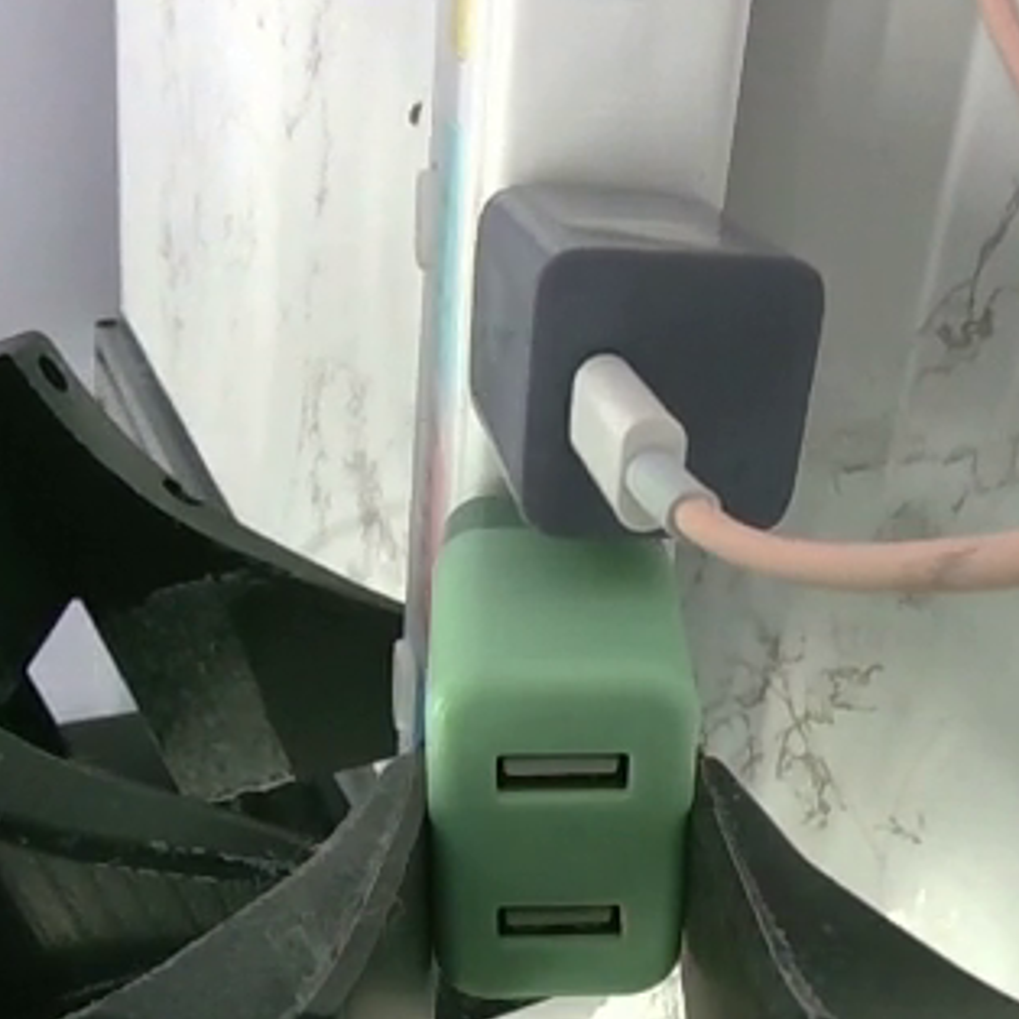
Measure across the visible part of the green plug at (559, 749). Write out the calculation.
Actual size ~ 2.5 cm
Opposite edges: (426, 749), (696, 749)
Size in pixels = 696 - 426 = 270 px
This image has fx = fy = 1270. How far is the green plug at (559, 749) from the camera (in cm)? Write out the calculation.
Distance = focal length * actual size / size in pixels = 1270 * 2.5 / 270 = 11.8 cm
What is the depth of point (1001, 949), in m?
0.160
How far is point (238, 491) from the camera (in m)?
0.461
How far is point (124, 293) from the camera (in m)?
0.595
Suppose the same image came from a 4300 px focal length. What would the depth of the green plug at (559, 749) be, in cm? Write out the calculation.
Distance = focal length * actual size / size in pixels = 4300 * 2.5 / 270 = 39.8 cm
